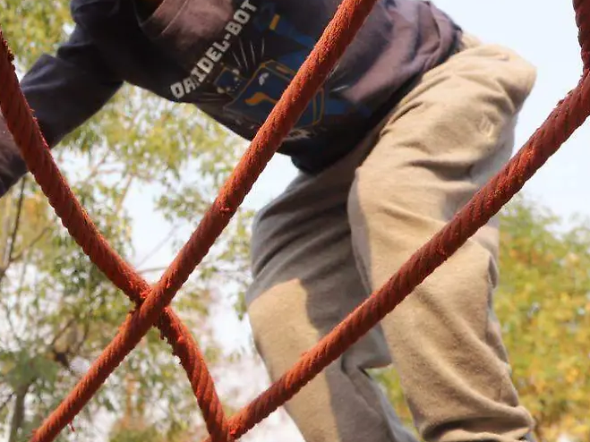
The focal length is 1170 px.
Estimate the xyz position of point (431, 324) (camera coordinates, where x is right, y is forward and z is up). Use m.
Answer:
(0.12, 1.08, -0.09)

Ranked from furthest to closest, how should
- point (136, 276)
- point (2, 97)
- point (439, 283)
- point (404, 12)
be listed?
point (404, 12) → point (439, 283) → point (136, 276) → point (2, 97)

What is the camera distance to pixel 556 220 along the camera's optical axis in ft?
34.6

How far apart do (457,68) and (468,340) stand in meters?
0.36

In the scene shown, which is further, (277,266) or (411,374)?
(277,266)

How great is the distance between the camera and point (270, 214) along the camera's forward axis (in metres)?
1.48

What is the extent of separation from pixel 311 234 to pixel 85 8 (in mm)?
381

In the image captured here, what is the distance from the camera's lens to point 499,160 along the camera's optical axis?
1365mm

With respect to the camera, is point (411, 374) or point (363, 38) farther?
point (363, 38)

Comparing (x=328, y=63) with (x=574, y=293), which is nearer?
(x=328, y=63)

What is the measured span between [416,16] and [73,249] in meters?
4.83

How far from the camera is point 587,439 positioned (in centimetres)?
836

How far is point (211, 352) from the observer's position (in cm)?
900

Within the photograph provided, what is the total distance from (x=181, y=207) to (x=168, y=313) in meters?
6.06

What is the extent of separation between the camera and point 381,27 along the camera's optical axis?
1.31m

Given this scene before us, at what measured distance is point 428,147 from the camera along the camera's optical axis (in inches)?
48.1

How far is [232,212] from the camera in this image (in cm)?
82

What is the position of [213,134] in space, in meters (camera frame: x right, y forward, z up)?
(-0.48, 7.02, 0.51)

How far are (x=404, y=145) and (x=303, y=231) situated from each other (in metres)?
0.25

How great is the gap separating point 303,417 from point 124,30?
479 millimetres

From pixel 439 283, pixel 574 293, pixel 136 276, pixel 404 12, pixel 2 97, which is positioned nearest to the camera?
pixel 2 97

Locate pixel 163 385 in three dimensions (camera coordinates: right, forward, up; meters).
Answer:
(-0.72, 6.47, -0.90)

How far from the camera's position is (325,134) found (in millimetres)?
1318
